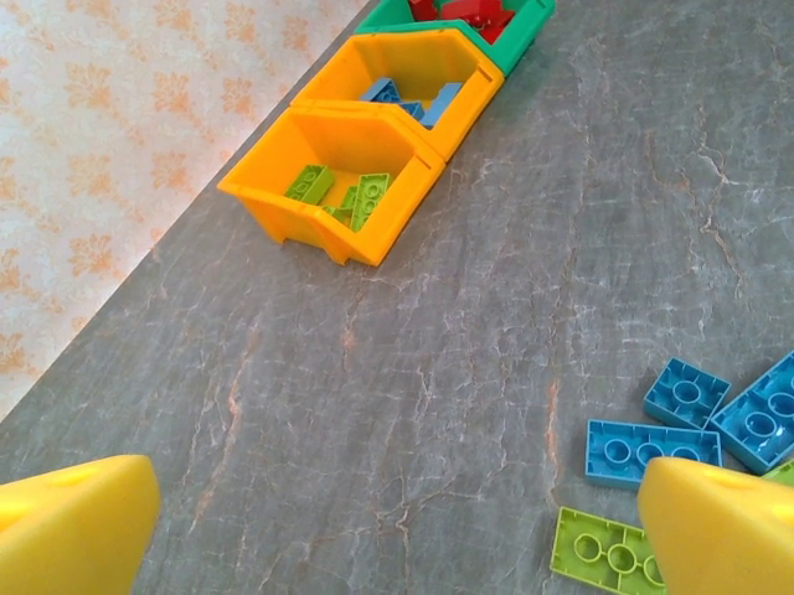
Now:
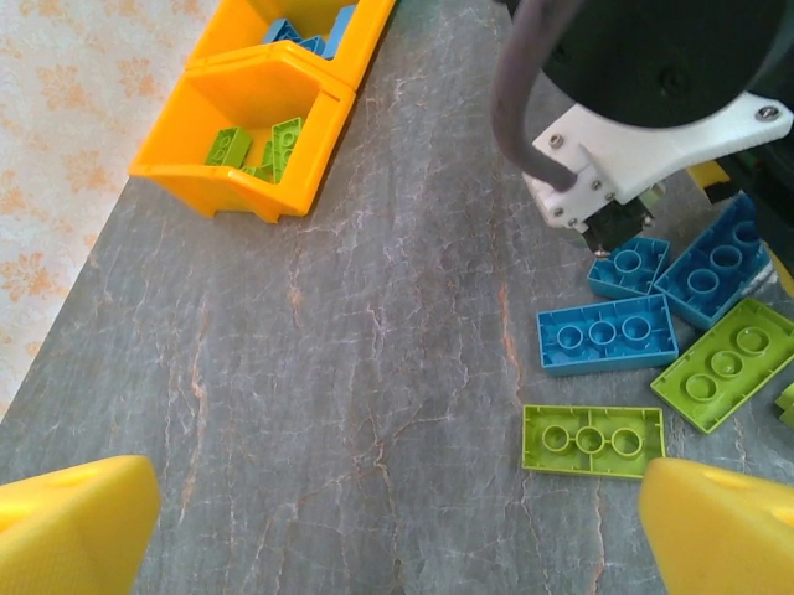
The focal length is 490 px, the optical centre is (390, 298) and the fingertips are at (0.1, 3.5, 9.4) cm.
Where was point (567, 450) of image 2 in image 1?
[596, 562]
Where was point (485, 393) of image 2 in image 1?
[520, 483]
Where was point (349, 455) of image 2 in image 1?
[372, 509]
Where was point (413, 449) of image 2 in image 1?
[438, 520]
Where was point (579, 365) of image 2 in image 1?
[621, 480]
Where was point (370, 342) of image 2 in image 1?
[414, 403]
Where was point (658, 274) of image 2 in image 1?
[715, 411]
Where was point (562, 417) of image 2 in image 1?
[596, 528]
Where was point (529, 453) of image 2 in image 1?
[558, 555]
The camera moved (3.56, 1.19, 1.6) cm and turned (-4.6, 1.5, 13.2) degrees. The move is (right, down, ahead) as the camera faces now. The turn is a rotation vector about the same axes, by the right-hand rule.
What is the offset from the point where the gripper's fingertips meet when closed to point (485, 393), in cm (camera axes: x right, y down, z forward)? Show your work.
Match in image 1: (520, 483)
Lens distortion: small
With the camera's turn undone = (520, 483) rotated by (4.6, -1.5, -13.2) degrees = (537, 407)
Disparity in x = 537 - 485 = 52 px
Pixels from centre = 537 - 390 = 147 px
Depth = (focal length · move right - pixels from centre · move ahead) / disparity = (490 · 3.56 - 147 · 1.6) / 52 = (1744.4 - 235.2) / 52 = 1509.2 / 52 = 29.0 cm
Right of the camera = (x - centre x) · depth / focal length = (485 - 390) · 29.0 / 490 = 5.6 cm
Down from the camera = (y - centre y) · depth / focal length = (393 - 298) · 29.0 / 490 = 5.6 cm
From the fingertips = (right, down, depth) - fingertips = (5.6, 5.6, 29.0) - (0.1, 3.5, 9.4) = (5.5, 2.1, 19.6) cm
Between the fingers? no
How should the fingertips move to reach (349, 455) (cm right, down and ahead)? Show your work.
Match in image 1: (372, 509)
Lens distortion: small
With the camera's turn undone = (372, 509) rotated by (4.6, -1.5, -13.2) degrees = (403, 464)
Disparity in x = 403 - 349 = 54 px
Pixels from centre = 403 - 390 = 13 px
Depth = (focal length · move right - pixels from centre · move ahead) / disparity = (490 · 3.56 - 13 · 1.6) / 54 = (1744.4 - 20.8) / 54 = 1723.6 / 54 = 31.9 cm
Right of the camera = (x - centre x) · depth / focal length = (349 - 390) · 31.9 / 490 = -2.7 cm
Down from the camera = (y - centre y) · depth / focal length = (455 - 298) · 31.9 / 490 = 10.2 cm
From the fingertips = (right, down, depth) - fingertips = (-2.7, 10.2, 31.9) - (0.1, 3.5, 9.4) = (-2.8, 6.7, 22.5) cm
Between the fingers? no
